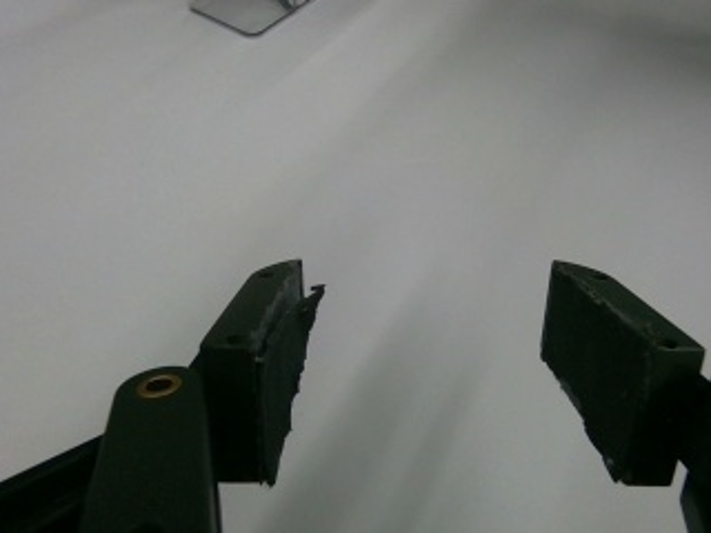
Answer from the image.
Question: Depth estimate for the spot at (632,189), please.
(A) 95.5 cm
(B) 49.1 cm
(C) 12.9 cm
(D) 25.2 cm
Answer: D

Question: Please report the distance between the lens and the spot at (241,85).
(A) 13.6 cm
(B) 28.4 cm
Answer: B

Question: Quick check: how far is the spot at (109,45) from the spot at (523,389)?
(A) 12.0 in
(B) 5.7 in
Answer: A

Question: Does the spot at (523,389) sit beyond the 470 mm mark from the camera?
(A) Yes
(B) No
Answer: B

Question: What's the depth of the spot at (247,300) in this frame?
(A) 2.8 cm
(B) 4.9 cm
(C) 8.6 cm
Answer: C

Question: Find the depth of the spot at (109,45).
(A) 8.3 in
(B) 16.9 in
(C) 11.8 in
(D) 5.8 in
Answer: C

